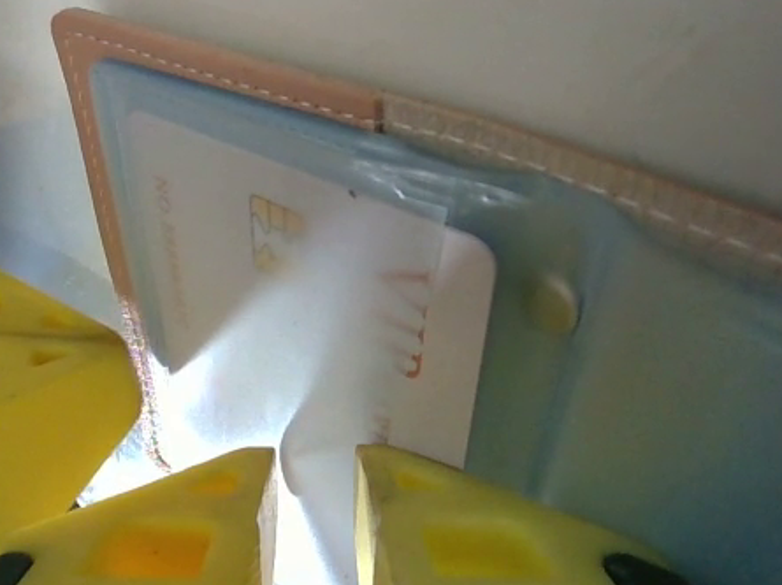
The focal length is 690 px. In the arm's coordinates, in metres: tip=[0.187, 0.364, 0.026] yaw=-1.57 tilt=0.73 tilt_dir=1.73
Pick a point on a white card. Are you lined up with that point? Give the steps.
White card: pixel (329, 288)
Where the gripper would land if it went straight down: (338, 460)
Error right in the image ≈ -0.003 m
Error up in the image ≈ 0.030 m
Image right, in the arm's axes = (cos(yaw), sin(yaw)) = (cos(-1.57), sin(-1.57)) = (0.001, -1.000)
Image up, in the arm's axes = (-sin(yaw), cos(yaw)) = (1.000, 0.001)
Move = error right × image right + error up × image up = -0.003 × (0.001, -1.000) + 0.030 × (1.000, 0.001) = (0.030, 0.003) m
New position = tip + move = (0.187, 0.364) + (0.030, 0.003) = (0.217, 0.367) m
Distance to move = √(0.030² + 0.003²) = 0.030 m
Lined up (within 0.02 m)? 0.030 ≥ 0.02, so no
